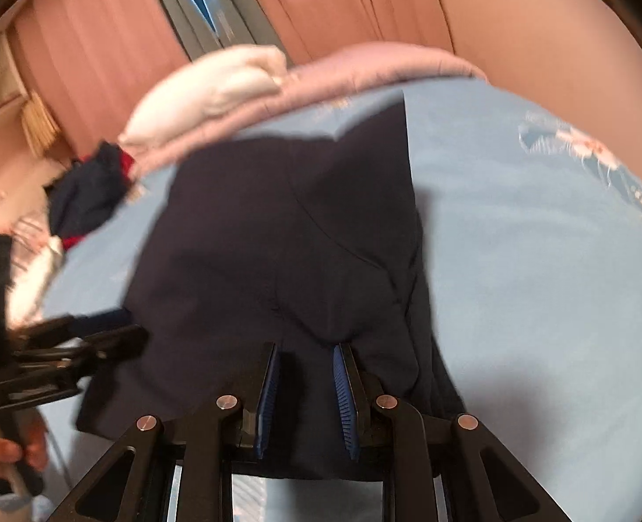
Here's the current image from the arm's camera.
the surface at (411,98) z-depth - 553 mm.
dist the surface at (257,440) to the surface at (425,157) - 392 mm.
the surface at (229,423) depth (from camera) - 69 mm.
